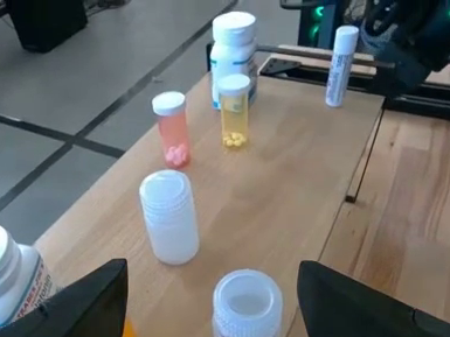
> Should the photographer's focus distance for the small yellow vial at pixel 234,85 be set farther or nearer compared with that for the white vial at pixel 247,299?
farther
> If this were one lens of a stereo pair, which would show the smaller disparity between left and right images: the small yellow vial at pixel 234,85 or the white vial at pixel 247,299?
the small yellow vial
> If each object's y is its pixel distance from the top edge of the image, which is nearer zero, the small yellow vial at pixel 234,85 or the white vial at pixel 247,299?
the small yellow vial
